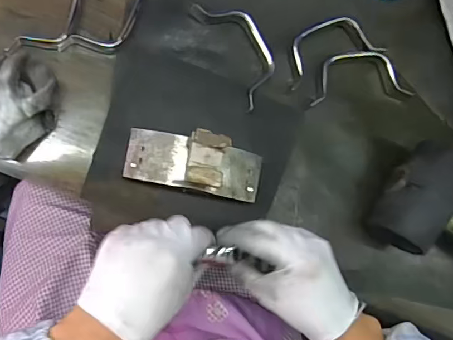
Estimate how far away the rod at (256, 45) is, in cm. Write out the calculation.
Edge pixels: (191, 4), (253, 109)
Physical size ≈ 13.5 cm
Size in the image = √((253 - 191)² + (109 - 4)²) = 122 px
Focal length ≈ 430 px
Distance from the camera = focal length × physical size / size in the image = 430 × 13.5 / 122 = 47.6 cm
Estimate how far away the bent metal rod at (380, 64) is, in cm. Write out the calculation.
Edge pixels: (308, 104), (414, 93)
Physical size ≈ 12.3 cm
Size in the image = √((414 - 308)² + (104 - 93)²) = 107 px
Distance from the camera = focal length × physical size / size in the image = 430 × 12.3 / 107 = 49.4 cm
